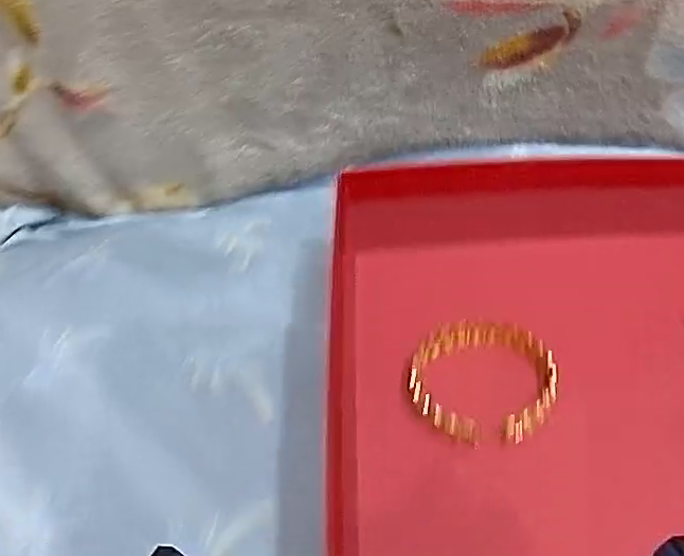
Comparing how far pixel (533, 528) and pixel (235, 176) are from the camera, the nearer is pixel (533, 528).
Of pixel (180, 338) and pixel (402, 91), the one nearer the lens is pixel (180, 338).
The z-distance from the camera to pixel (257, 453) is twenty-five centimetres.
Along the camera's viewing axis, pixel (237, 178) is forty-one centimetres out.
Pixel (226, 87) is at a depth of thirty-six centimetres.
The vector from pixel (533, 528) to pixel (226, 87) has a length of twenty-eight centimetres.
